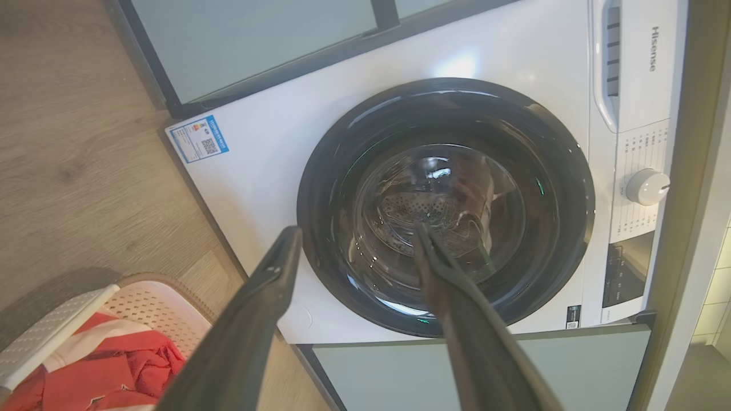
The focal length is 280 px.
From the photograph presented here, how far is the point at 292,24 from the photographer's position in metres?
0.399

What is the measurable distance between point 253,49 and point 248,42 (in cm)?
1.3

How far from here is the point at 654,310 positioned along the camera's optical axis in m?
0.559

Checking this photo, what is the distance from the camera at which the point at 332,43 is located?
1.307 feet

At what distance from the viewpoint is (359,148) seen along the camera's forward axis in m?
0.435

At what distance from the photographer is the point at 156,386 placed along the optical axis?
37.9 cm

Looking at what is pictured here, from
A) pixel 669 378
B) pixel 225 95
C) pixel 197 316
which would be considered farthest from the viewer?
pixel 669 378

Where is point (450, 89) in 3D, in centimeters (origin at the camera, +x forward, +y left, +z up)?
(36.2, -11.2, 14.1)

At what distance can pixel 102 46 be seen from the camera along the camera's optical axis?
18.17 inches

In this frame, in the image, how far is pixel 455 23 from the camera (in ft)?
1.156

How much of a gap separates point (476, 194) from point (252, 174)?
0.400 metres

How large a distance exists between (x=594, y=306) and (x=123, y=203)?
2.875 feet

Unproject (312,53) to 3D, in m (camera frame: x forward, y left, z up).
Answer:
(0.410, 0.076, 0.213)

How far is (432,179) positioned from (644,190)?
1.095 ft

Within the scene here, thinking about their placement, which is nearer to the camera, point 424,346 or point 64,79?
point 64,79

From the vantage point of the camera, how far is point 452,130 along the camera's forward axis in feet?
1.331

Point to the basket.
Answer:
(163, 302)

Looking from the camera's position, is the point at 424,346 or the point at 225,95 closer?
the point at 225,95
